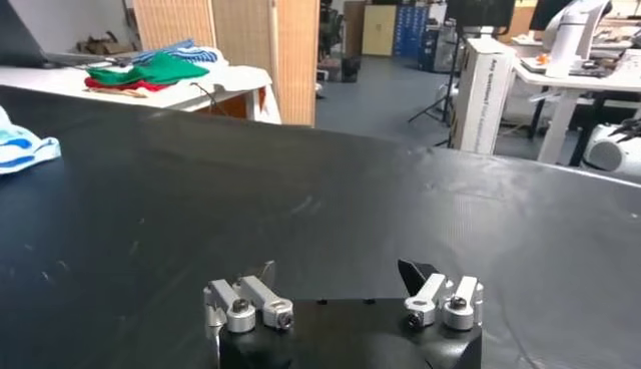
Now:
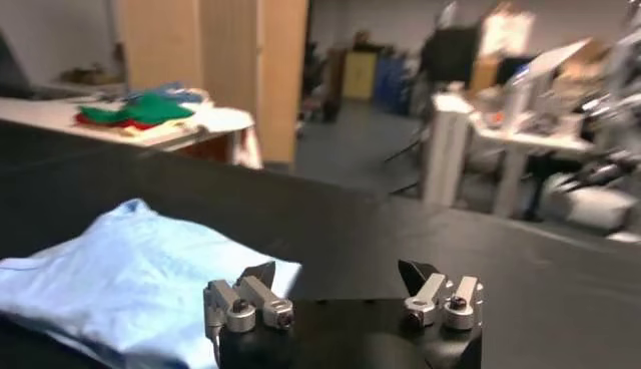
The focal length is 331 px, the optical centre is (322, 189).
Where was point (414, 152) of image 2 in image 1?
[441, 108]
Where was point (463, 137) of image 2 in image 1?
[504, 83]
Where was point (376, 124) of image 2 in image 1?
[399, 81]
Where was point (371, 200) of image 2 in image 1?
[410, 152]
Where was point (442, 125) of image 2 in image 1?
[480, 70]
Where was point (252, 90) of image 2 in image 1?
[268, 48]
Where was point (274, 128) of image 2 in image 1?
[294, 89]
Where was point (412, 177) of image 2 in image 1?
[442, 134]
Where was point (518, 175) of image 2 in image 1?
[566, 124]
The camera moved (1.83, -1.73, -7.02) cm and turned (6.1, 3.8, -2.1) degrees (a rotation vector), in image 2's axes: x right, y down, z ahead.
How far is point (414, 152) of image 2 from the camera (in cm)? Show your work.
Same point in image 1: (441, 108)
Lens distortion: small
Corrected for the turn = (441, 108) rotated by (-6.1, -3.8, 2.1) degrees = (417, 150)
Disparity in x = 417 - 414 = 3 px, too small to triangulate
Depth by eye ≈ 377.7 cm
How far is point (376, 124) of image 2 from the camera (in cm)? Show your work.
Same point in image 1: (399, 81)
Lens distortion: small
Corrected for the turn = (399, 81) rotated by (-6.1, -3.8, 2.1) degrees = (377, 122)
Disparity in y = 122 - 124 = -2 px, too small to triangulate
Depth by eye ≈ 519.0 cm
